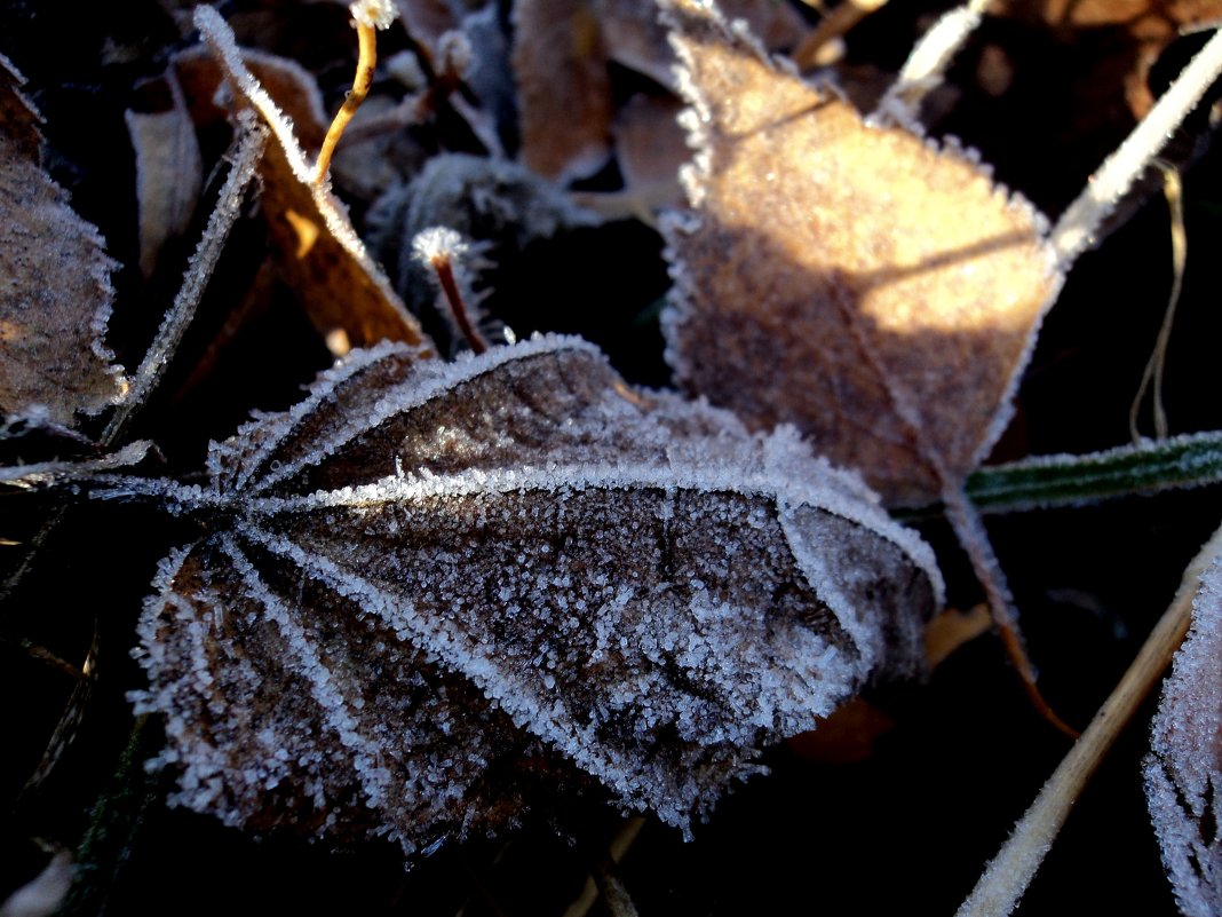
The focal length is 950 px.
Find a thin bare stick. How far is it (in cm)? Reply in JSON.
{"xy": [195, 273], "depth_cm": 6.7}
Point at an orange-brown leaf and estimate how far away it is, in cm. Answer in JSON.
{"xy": [303, 200], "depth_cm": 7.1}
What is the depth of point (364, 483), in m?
0.061
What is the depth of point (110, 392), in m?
0.063
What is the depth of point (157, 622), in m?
0.055
